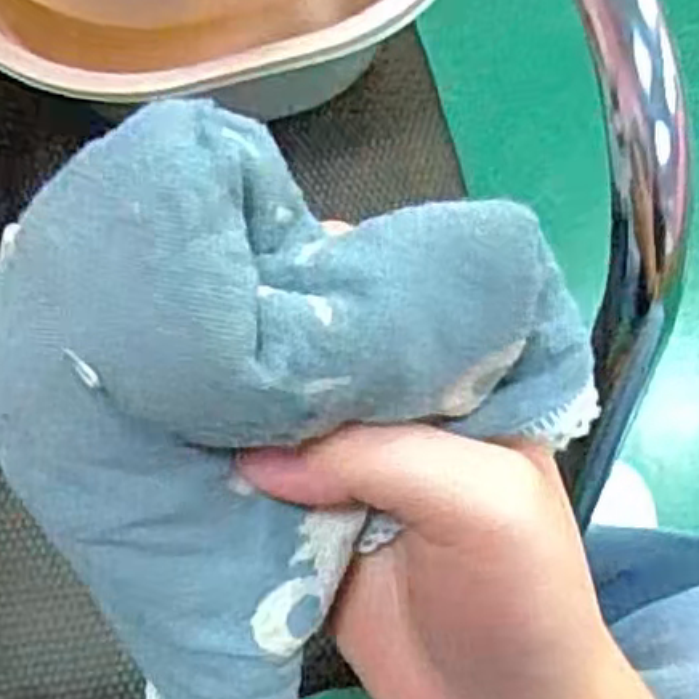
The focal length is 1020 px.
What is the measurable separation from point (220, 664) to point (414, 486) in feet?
0.20

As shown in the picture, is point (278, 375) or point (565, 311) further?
point (565, 311)

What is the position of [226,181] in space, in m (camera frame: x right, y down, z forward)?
(-0.021, -0.029, 0.180)

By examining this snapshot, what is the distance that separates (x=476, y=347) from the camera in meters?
0.19

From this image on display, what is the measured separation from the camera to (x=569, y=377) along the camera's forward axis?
21.0 centimetres

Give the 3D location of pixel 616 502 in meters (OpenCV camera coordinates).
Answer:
(0.235, 0.135, 0.891)

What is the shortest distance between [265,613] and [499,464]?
6.1 centimetres

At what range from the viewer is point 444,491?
199 mm

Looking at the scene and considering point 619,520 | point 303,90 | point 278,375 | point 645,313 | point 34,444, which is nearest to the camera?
point 278,375

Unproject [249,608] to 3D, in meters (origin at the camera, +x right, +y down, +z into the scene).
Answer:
(-0.021, 0.055, 0.217)

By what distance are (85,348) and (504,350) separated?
0.08 meters

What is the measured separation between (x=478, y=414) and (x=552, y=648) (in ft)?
0.17

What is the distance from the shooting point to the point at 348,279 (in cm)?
18.3

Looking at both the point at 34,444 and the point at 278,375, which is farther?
the point at 34,444

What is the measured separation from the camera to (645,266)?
31.0 centimetres

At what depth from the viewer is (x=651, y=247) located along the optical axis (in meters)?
0.30

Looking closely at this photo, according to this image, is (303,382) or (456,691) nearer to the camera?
(303,382)

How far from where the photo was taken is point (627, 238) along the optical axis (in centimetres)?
30.7

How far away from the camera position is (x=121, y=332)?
18.2 centimetres

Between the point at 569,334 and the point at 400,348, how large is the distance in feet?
0.14

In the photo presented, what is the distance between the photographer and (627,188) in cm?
30.1

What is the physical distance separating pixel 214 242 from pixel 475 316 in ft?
0.16

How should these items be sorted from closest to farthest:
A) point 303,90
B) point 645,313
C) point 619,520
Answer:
point 645,313 → point 303,90 → point 619,520
